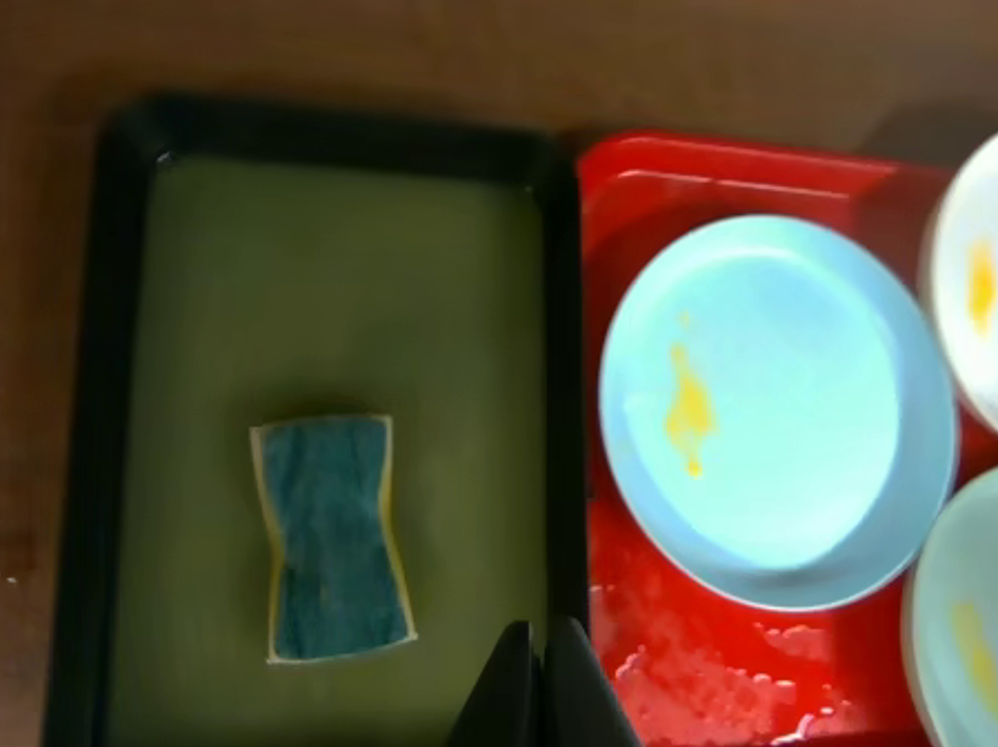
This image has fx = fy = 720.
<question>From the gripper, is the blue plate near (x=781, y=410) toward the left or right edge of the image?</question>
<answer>Right.</answer>
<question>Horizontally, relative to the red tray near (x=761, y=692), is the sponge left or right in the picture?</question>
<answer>Left.</answer>
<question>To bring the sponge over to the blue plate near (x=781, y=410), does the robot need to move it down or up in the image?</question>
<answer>Up.</answer>
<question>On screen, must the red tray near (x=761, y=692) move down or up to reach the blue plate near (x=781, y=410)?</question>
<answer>Up.</answer>
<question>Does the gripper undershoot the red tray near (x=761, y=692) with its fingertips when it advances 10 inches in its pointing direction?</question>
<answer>No.</answer>
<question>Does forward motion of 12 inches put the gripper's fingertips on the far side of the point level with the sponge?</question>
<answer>Yes.</answer>
